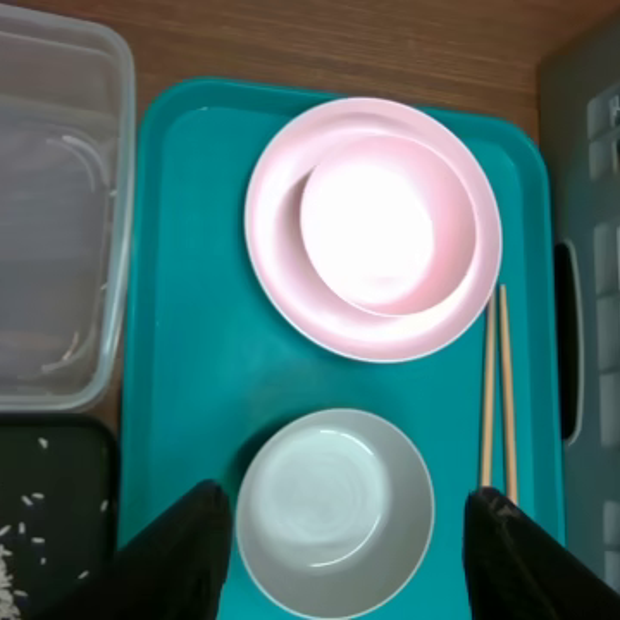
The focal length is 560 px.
The span of the pale-pink plate seen at (x=360, y=334) from edge to edge is 0.183 meters.
The z-distance from the camera to the pink bowl seen at (x=388, y=207) is 0.400 meters.
The pale-pink plate seen at (x=360, y=334) and the pink bowl seen at (x=388, y=207) sit about 0.095 meters from each other.
The z-distance from the camera to the pale-pink plate seen at (x=360, y=334) is 0.379 meters.
